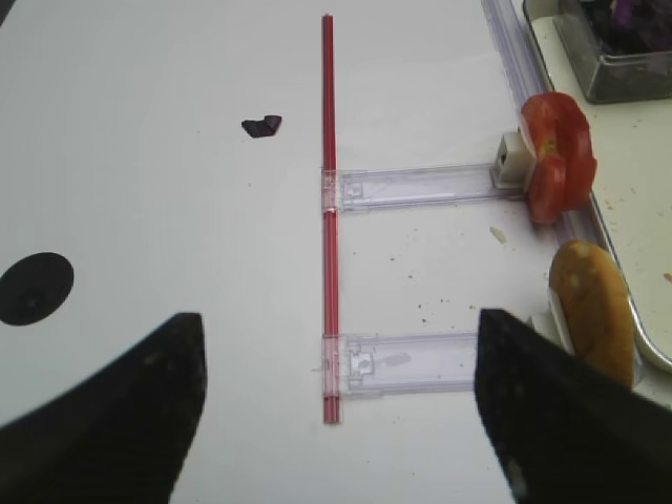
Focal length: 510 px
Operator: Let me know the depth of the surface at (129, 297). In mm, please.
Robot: around 341 millimeters
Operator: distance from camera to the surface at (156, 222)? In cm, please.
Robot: around 37.1 centimeters
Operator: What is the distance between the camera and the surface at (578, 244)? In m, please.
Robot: around 0.258 meters
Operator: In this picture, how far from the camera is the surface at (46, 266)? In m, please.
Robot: around 0.358 meters
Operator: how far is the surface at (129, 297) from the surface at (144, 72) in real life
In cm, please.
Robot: around 21.6 centimeters
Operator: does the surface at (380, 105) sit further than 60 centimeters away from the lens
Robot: no
